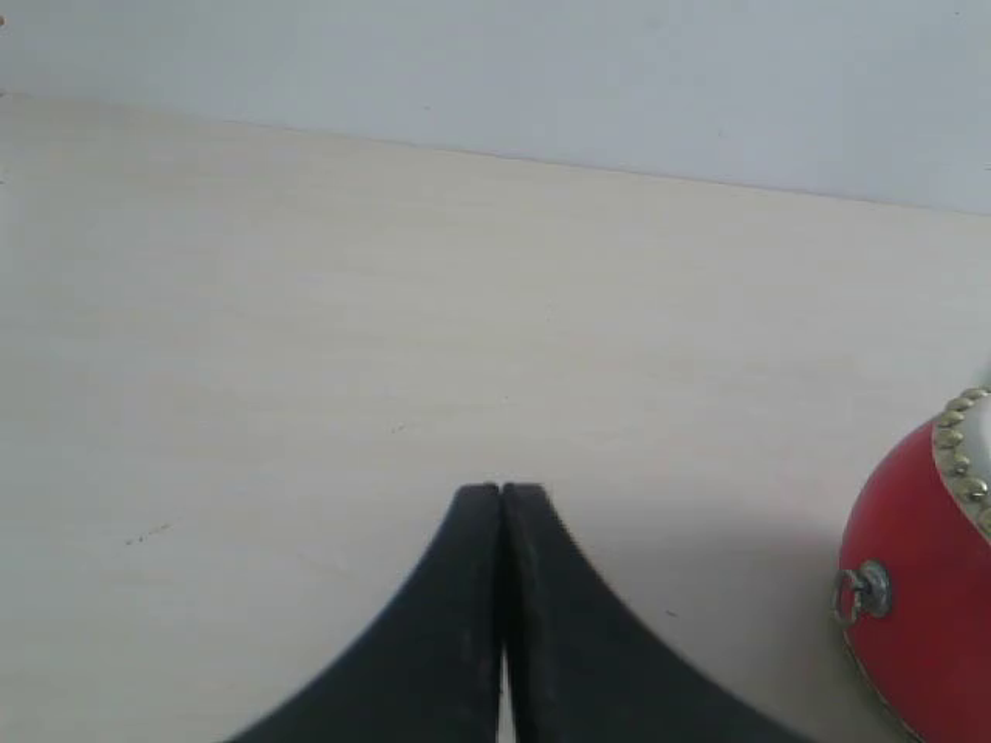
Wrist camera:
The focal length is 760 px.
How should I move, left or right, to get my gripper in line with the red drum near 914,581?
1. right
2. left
1
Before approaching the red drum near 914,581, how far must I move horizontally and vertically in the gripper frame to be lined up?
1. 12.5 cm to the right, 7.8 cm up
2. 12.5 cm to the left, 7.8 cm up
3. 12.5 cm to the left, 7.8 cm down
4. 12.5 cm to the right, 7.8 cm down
4
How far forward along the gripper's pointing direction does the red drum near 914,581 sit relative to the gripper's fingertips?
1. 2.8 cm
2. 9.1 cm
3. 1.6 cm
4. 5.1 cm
2
